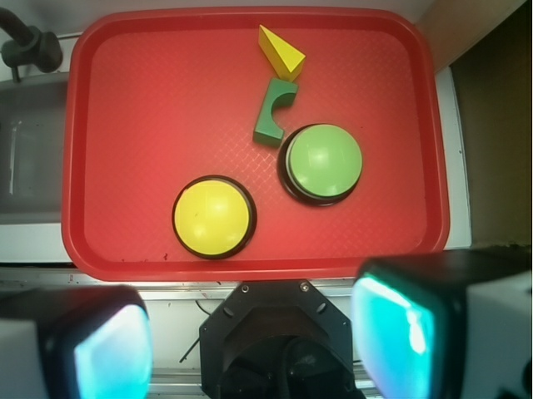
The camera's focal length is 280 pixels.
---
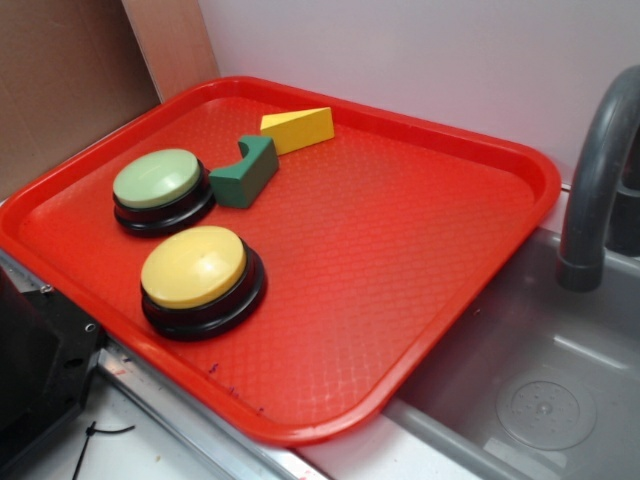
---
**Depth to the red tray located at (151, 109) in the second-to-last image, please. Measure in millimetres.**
303 millimetres.

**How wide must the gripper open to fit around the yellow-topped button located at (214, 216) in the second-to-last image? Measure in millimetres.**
80 millimetres.

